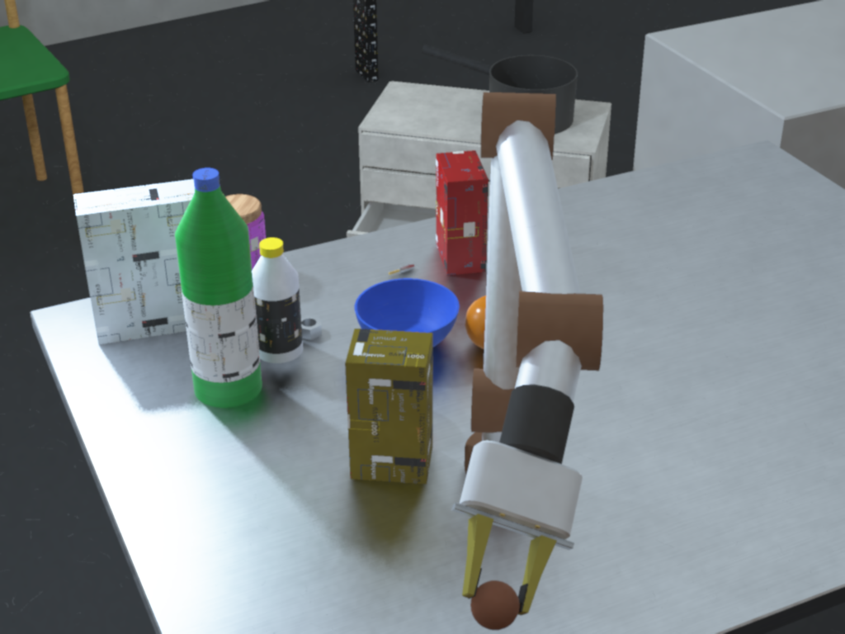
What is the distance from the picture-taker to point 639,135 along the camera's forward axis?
3.036 metres

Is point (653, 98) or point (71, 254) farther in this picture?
point (71, 254)

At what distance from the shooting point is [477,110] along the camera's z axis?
313.5cm

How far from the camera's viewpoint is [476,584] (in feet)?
3.818

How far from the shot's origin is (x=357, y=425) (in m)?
1.541

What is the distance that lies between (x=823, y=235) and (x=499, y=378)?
79.0cm

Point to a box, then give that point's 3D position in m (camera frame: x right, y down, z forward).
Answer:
(389,405), at (-0.037, 0.101, 1.520)

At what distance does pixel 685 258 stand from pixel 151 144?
7.884 feet

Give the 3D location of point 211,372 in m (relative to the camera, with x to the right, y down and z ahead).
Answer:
(-0.264, 0.070, 1.676)

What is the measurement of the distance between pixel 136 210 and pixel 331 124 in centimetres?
246.4

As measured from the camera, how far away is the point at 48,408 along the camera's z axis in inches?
115.92

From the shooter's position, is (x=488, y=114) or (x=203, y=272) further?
(x=203, y=272)

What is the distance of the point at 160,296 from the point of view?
181.0 centimetres

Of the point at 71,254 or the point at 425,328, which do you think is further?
the point at 71,254

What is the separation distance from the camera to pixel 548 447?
120.2 centimetres

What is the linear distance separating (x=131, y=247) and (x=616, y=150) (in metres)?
2.462

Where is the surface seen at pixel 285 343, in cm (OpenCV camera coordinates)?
(-18.2, 3.6, 177.2)

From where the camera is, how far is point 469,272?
6.474 feet
